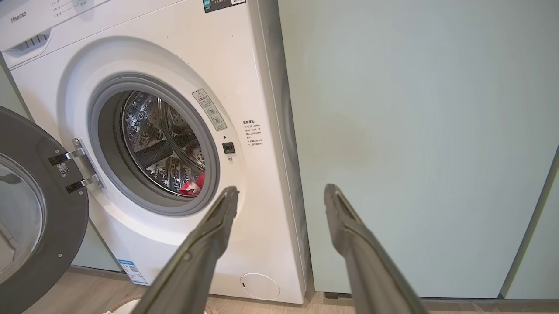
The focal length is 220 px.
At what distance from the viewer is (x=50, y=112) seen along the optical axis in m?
0.460

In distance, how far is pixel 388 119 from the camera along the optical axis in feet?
1.118

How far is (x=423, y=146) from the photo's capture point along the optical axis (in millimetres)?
348

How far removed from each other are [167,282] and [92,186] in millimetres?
677

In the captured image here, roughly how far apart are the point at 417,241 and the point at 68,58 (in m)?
0.791

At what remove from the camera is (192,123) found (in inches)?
16.45

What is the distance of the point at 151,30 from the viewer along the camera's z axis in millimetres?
344

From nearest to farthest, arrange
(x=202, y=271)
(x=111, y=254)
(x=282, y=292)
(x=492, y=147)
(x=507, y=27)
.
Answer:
(x=202, y=271)
(x=507, y=27)
(x=492, y=147)
(x=282, y=292)
(x=111, y=254)

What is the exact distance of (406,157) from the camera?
0.360m

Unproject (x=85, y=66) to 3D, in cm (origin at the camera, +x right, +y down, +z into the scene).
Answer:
(-38.9, -18.5, 40.7)

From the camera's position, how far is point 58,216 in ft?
1.506

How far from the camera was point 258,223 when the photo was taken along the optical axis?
1.557ft

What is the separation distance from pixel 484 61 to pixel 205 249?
42.0cm

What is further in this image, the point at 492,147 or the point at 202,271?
the point at 492,147

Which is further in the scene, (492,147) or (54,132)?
(54,132)

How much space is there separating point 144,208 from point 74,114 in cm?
27.7

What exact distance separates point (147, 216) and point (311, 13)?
61.2cm

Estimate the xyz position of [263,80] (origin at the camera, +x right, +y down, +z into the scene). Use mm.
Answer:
(-25, -128, 347)

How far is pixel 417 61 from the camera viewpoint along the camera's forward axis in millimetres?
302

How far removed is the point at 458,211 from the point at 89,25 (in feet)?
2.483

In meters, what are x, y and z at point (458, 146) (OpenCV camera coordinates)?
(0.293, -0.020, 0.338)

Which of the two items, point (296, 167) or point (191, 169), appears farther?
point (191, 169)

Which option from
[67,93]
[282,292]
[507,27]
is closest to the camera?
[507,27]
